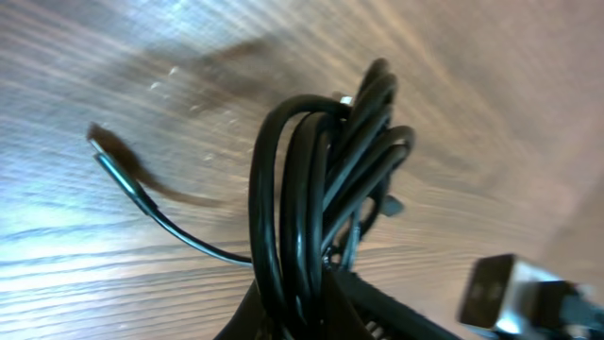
Input: Does the surface at (299, 51) fall at a range of less than 10 cm from the camera? Return a boolean.
Output: False
Input: What margin of depth does the surface at (555, 61) have over the surface at (74, 48) (cm)? A rough figure will do.
Output: 20 cm.
Input: From the surface at (555, 61), how far is the surface at (336, 55) (cm)? A rough figure will do.
Output: 28 cm.
Input: hey which is further back, the surface at (229, 83) or the surface at (83, 92)
Output: The surface at (229, 83).
